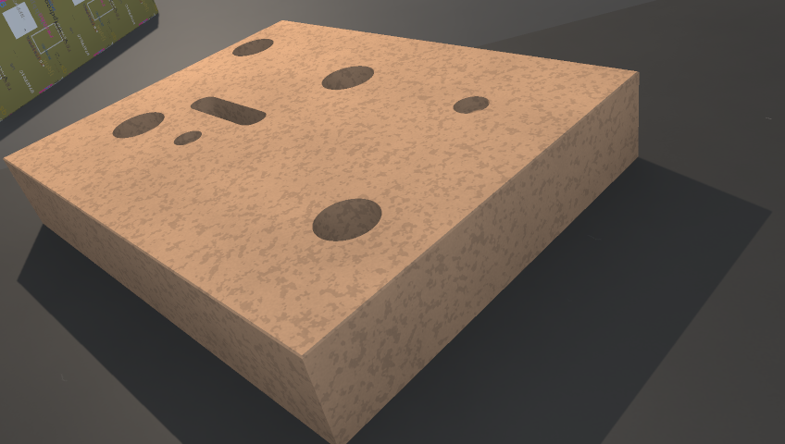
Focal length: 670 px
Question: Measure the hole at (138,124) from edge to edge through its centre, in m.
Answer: 0.023

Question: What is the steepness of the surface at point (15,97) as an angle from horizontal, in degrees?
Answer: 90

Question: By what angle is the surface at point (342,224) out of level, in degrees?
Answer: 90

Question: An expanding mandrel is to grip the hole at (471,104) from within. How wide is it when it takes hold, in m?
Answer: 0.013

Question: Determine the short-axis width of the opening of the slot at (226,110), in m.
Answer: 0.012

